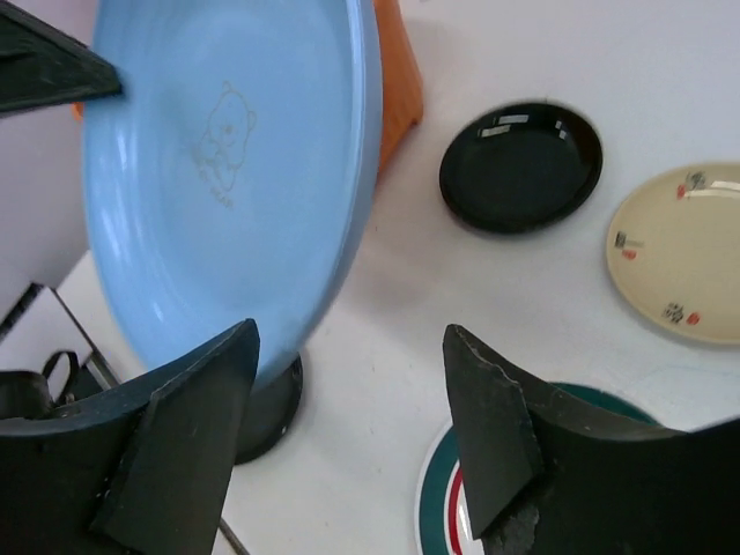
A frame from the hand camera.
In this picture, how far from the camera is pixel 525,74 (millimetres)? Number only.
490
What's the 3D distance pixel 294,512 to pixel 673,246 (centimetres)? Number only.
39.5
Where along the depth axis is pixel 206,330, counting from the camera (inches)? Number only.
7.5
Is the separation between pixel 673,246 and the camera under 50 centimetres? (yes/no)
Yes.
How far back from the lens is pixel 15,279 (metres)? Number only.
0.686
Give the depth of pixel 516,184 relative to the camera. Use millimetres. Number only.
436
